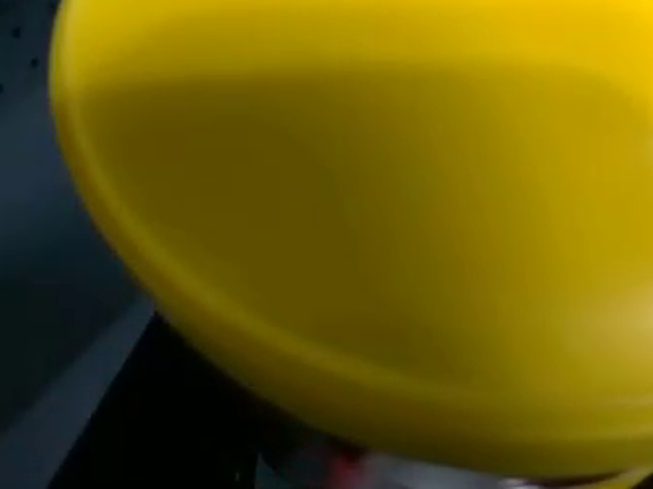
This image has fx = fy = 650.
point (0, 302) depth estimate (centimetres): 32.3
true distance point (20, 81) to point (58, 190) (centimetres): 7.3
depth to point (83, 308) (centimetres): 31.9
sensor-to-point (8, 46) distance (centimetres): 35.8
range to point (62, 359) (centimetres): 30.7
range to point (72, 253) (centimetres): 33.5
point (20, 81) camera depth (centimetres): 37.4
